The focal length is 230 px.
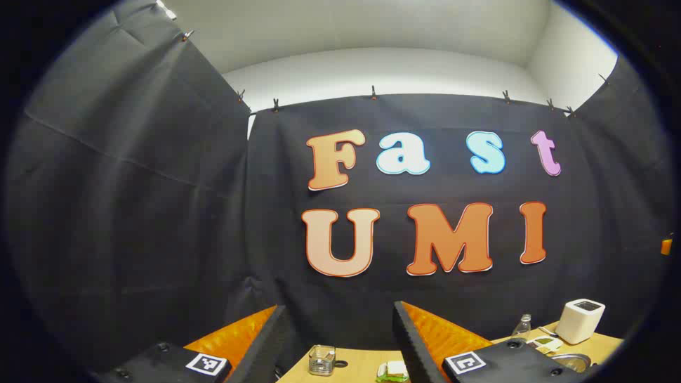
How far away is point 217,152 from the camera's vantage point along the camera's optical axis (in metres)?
0.85

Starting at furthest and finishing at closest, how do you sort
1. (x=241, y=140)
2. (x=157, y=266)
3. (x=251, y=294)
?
(x=241, y=140) → (x=251, y=294) → (x=157, y=266)

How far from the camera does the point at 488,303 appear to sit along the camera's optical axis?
0.68 m

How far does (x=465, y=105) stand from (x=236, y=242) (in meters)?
1.40

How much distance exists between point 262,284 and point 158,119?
33.16 inches

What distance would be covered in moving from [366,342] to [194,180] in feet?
3.27

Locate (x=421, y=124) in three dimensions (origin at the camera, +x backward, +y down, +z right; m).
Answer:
(-1.046, -0.389, 0.411)

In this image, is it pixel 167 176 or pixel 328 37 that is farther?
pixel 328 37

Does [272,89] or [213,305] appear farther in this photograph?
[272,89]

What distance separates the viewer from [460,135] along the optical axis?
963 mm

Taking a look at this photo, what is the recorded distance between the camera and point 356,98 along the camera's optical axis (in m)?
1.24

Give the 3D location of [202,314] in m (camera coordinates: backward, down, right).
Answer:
(-0.519, 0.443, -0.446)

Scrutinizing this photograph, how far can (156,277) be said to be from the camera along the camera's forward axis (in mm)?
402

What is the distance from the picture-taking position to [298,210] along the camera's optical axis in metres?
1.01

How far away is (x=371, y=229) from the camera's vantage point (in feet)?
2.91

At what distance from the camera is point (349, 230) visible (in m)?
0.91

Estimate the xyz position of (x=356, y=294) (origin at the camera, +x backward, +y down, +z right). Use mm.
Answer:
(-811, 467, 69)

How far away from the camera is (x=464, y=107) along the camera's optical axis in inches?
40.77

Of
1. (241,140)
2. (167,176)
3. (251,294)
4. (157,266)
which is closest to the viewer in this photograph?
(157,266)

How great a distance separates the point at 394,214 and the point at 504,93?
3.780 feet

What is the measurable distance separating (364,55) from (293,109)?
6.335 ft

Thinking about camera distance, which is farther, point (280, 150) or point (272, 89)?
point (272, 89)

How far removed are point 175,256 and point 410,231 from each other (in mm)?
836
